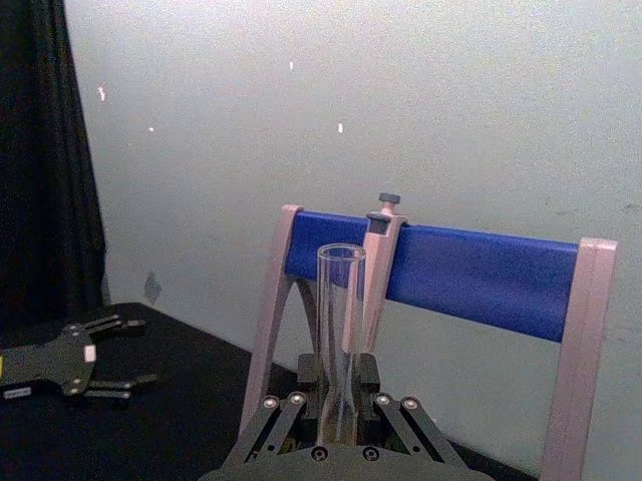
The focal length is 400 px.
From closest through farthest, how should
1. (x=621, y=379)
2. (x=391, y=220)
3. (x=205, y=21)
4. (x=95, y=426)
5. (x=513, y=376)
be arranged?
(x=391, y=220) < (x=621, y=379) < (x=513, y=376) < (x=95, y=426) < (x=205, y=21)

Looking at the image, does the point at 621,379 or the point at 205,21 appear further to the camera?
the point at 205,21

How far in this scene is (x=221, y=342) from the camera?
0.70 metres

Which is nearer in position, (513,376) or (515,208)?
(515,208)

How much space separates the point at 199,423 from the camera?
0.49 metres

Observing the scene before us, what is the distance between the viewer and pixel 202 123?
66.0cm

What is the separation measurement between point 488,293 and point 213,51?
1.802 feet

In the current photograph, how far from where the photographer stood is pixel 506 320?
285 mm

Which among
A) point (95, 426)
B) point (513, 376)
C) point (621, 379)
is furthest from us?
point (95, 426)

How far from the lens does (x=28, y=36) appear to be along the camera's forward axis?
864 millimetres

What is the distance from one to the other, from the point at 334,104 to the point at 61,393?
0.42m

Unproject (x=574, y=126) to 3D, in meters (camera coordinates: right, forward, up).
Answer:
(0.226, 0.346, 0.101)

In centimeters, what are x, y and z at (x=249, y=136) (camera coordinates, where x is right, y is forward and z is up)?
(-10.5, 59.6, 15.8)

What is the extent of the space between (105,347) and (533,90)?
0.72 m

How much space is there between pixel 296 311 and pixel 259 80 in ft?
1.12

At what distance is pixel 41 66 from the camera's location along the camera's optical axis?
87.4 centimetres

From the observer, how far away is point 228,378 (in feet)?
1.93

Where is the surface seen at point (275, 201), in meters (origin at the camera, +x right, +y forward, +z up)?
(-0.064, 0.586, 0.058)

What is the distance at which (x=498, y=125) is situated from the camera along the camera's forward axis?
38.3cm

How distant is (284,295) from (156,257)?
0.50 m

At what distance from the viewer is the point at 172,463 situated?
0.42m

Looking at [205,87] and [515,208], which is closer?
[515,208]

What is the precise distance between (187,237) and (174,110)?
0.758ft
